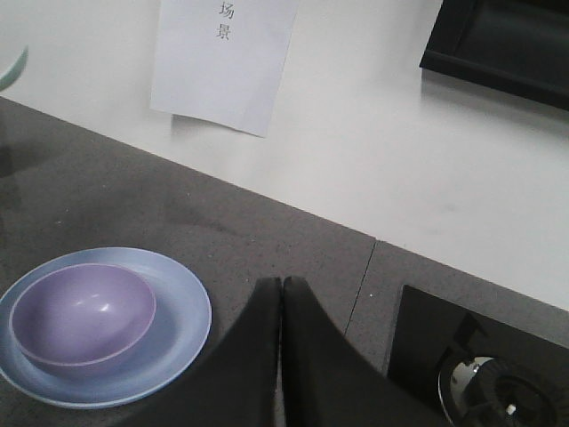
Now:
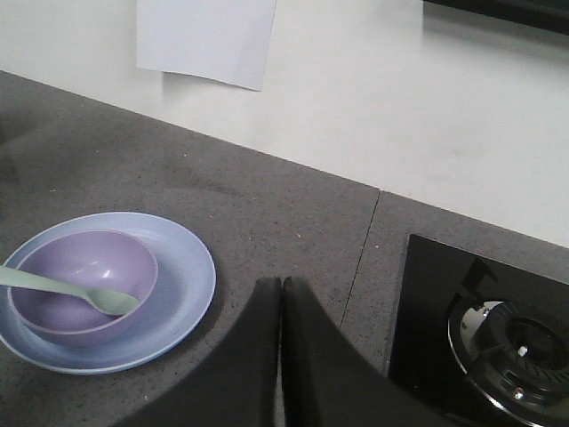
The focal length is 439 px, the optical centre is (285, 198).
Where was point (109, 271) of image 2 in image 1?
[108, 305]
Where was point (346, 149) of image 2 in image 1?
[344, 198]
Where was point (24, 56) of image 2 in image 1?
[41, 91]
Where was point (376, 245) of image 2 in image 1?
[370, 294]
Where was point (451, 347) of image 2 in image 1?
[440, 401]
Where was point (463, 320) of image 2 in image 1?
[454, 375]
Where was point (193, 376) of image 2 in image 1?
on the gripper
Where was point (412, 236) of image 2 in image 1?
[405, 286]
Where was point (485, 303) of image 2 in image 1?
[476, 359]
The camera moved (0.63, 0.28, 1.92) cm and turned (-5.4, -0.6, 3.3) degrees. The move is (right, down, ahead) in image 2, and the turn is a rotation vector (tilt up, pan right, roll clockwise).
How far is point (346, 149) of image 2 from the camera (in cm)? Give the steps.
Match in image 1: (344, 198)
Lens distortion: small
Corrected for the turn = (344, 198) rotated by (5.4, 0.6, -3.3) degrees = (348, 153)
Parallax in y = 153 - 149 = 4 px, too small to triangulate
Depth by eye ≈ 71.1 cm
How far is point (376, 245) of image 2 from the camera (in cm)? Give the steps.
Match in image 1: (370, 294)
Lens distortion: small
Corrected for the turn = (370, 294) rotated by (5.4, 0.6, -3.3) degrees = (378, 246)
Parallax in x = 378 - 376 = 2 px, too small to triangulate
Depth by eye ≈ 61.0 cm
